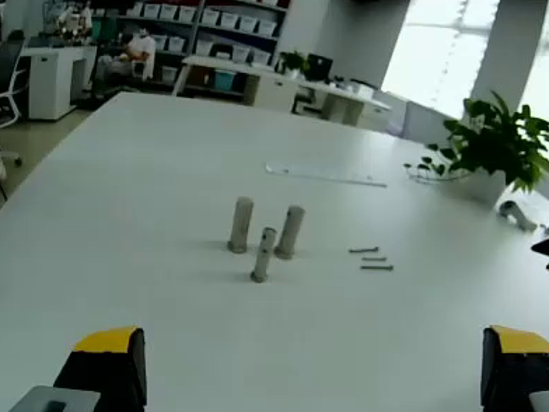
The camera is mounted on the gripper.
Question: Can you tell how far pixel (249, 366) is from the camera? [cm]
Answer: 22

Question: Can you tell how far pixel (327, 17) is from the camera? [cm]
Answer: 473

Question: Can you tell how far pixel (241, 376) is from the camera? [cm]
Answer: 21

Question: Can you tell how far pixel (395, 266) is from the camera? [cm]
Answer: 39

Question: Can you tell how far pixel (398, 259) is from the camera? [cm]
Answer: 40

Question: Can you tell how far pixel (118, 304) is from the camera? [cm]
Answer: 24

